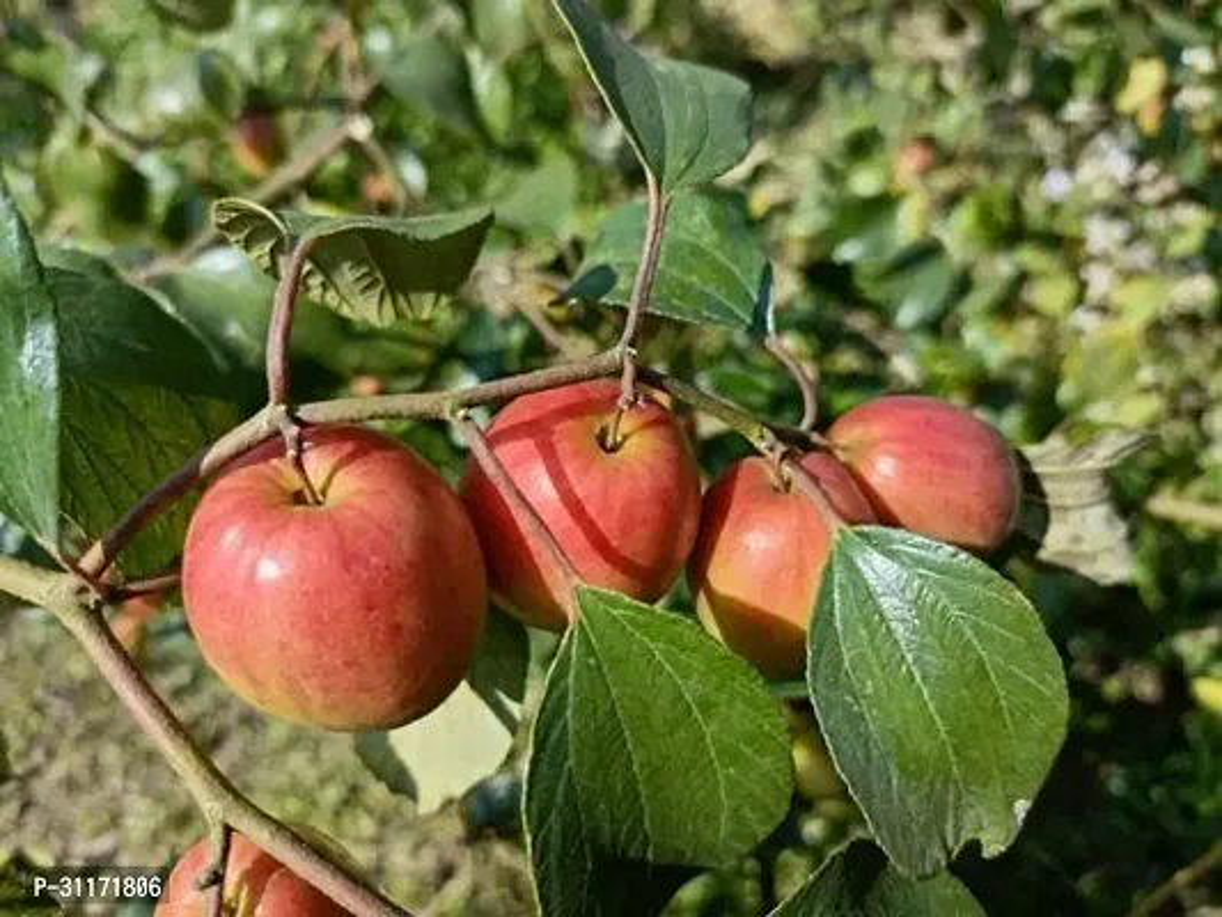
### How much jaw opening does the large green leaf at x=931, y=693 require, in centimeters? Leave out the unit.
3.2

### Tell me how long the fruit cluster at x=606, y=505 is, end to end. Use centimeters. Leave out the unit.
11.5

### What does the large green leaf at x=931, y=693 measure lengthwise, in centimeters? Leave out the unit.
4.6

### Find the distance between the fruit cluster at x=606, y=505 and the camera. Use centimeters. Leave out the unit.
35.1

